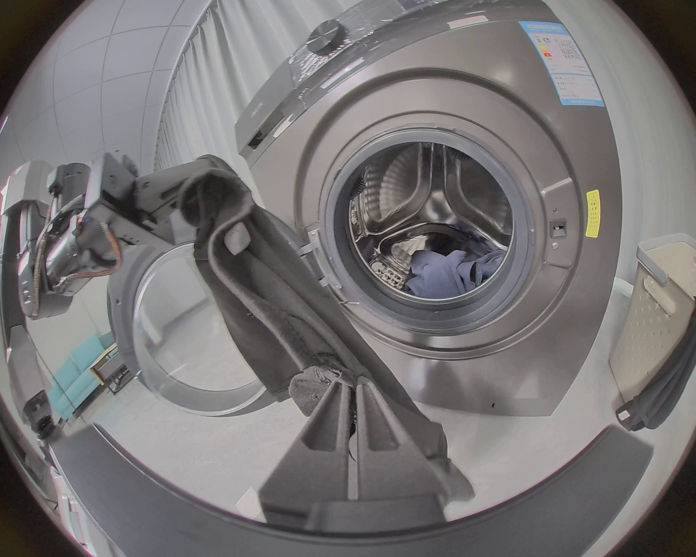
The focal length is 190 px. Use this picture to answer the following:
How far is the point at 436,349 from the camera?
0.343 meters

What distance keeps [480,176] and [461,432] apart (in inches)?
25.32

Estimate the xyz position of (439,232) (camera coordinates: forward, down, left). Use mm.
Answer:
(506, -132, -260)

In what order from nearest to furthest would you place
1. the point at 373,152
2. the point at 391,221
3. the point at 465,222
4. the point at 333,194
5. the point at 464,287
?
1. the point at 373,152
2. the point at 333,194
3. the point at 464,287
4. the point at 465,222
5. the point at 391,221

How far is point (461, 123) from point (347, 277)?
1.015 ft

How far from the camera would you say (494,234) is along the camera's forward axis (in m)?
0.430

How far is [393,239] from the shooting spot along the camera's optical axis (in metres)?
0.608

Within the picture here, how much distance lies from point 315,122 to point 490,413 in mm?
711

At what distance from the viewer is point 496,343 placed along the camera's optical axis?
0.861ft

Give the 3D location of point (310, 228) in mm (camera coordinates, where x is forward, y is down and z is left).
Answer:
(370, -100, 78)

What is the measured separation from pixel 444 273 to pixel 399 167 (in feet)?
1.059

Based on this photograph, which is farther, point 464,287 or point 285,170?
point 464,287

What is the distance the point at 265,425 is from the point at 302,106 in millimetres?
906

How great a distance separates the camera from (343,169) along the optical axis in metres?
0.262

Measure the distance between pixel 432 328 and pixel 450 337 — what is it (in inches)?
1.49

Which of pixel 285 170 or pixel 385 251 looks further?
pixel 385 251

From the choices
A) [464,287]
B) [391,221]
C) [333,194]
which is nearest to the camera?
[333,194]

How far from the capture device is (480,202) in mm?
407

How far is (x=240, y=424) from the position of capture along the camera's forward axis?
1.891 feet

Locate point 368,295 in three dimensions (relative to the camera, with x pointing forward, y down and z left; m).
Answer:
(0.378, 0.036, -0.039)

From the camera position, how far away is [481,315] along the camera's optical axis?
26.0 centimetres

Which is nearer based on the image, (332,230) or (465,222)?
(332,230)

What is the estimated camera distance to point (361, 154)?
0.773 ft
